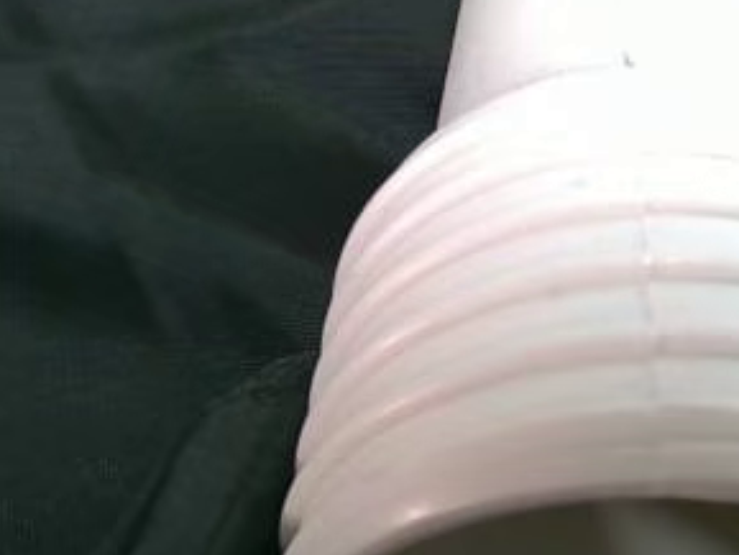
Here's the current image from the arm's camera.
(1) Estimate, in the real 3D scene, the distance from point x=285, y=67 to point x=113, y=341. [inches] Leave out the unit.
Solution: 1.6
(2) Length of the straight line joining point x=42, y=259 and the leg located at x=640, y=195, in inches? Leave out the unit.
Solution: 2.8
(3) What's the camera depth reading for the leg located at x=640, y=195, in inches? Leave out the unit.
Solution: 2.4
(4) I want to know how far point x=236, y=343 is from point x=576, y=476. [inches] Leave out the unit.
Solution: 2.3
(5) Pick the nearer of point x=113, y=341 and point x=285, y=67.
Solution: point x=113, y=341
(6) Where along the depth axis is point x=3, y=267, counting from the camera, in inches? Leave out the unit.
Solution: 4.4
